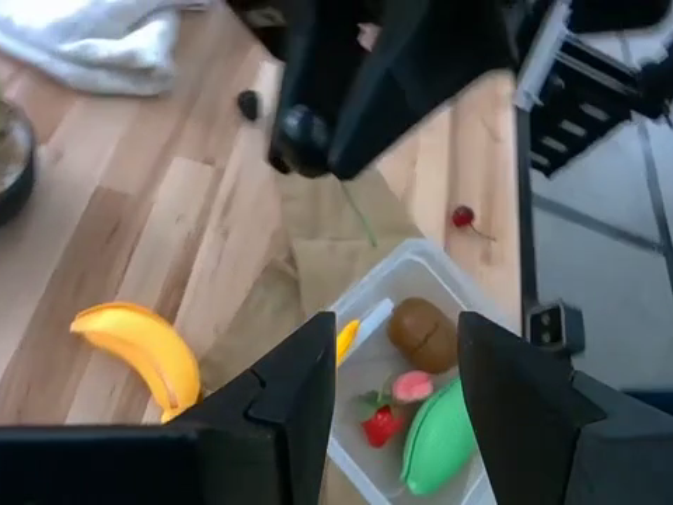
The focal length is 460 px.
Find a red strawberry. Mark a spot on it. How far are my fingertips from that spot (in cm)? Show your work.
Where the fingertips would meet: pixel (405, 335), depth ≈ 11.0 cm
Red strawberry: pixel (383, 425), depth ≈ 33.5 cm
Ahead = object depth − fingertip depth = 33.5 − 11.0 = 22.5 cm
Right of the fingertips ≈ 0.5 cm
Down from the fingertips ≈ 10.6 cm
Total distance = √(ahead² + right² + down²) = √(22.5² + 0.5² + 10.6²) = 24.9 cm
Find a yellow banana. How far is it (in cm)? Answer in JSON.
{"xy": [122, 327], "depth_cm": 29.6}
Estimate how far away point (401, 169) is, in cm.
48.6
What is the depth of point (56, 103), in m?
0.369
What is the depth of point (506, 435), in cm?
7.9
